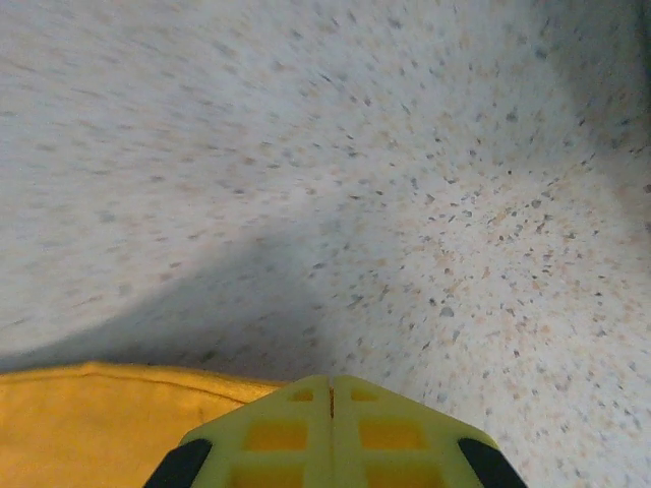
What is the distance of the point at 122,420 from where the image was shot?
169 millimetres

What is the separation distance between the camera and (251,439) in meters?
0.07

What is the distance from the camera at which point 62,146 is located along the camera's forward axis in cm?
17.2

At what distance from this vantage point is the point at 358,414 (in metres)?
0.07

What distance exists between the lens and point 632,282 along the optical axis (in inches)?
5.99

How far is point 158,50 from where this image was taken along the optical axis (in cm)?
16.6

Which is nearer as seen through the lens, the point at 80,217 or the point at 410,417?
the point at 410,417

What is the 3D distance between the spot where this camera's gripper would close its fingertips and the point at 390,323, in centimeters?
7.3

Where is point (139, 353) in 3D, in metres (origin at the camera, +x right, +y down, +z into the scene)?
(-0.081, 0.046, 0.172)

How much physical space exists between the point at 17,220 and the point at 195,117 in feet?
0.31

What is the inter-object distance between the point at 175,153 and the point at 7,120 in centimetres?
7.9

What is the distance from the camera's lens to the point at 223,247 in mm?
167

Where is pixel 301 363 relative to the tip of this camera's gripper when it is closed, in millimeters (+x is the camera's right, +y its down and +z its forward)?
(-12, 13, 73)

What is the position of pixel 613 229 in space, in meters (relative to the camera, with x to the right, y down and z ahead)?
(0.111, -0.007, 0.152)

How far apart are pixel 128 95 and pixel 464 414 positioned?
19.3 cm

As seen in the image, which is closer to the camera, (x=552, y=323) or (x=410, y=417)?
(x=410, y=417)

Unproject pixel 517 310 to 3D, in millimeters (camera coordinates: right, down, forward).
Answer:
(75, 25, 157)

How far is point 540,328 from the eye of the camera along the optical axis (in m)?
0.16

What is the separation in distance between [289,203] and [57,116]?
110 millimetres

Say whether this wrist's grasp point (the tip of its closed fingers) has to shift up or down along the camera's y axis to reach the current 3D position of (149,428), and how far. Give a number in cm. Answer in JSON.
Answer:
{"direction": "down", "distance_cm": 4.2}

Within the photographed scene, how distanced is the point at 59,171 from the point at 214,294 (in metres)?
0.09

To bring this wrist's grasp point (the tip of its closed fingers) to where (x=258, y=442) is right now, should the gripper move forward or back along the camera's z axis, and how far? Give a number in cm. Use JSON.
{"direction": "back", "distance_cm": 2.2}

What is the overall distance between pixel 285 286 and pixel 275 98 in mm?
77

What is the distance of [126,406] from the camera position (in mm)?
168
